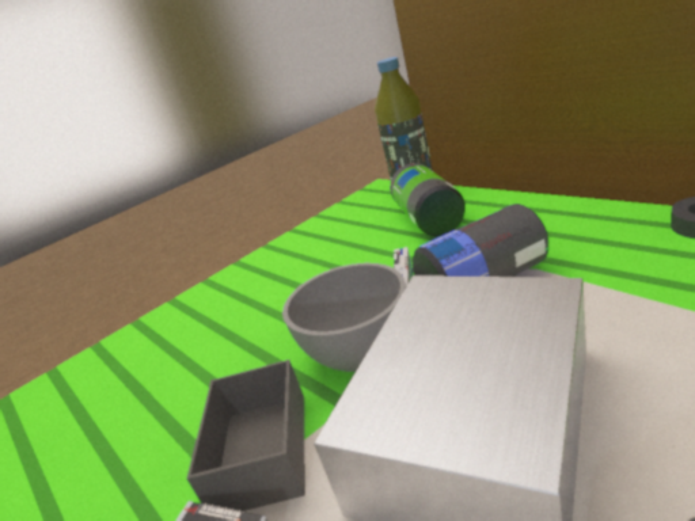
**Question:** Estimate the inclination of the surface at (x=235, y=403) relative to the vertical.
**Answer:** Approx. 0°

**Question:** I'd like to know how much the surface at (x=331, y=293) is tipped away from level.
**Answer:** Approx. 77°

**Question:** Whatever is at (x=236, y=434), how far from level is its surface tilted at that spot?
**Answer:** Approx. 0°

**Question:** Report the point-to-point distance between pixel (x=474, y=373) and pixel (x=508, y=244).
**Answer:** Approx. 199 millimetres

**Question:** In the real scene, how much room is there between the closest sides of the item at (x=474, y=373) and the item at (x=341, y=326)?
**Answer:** Approx. 4 millimetres

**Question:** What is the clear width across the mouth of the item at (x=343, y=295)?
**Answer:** Approx. 102 millimetres

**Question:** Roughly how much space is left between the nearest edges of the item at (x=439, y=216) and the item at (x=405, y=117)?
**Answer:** Approx. 18 millimetres

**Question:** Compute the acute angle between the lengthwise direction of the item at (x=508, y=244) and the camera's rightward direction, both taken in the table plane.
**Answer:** Approx. 24°

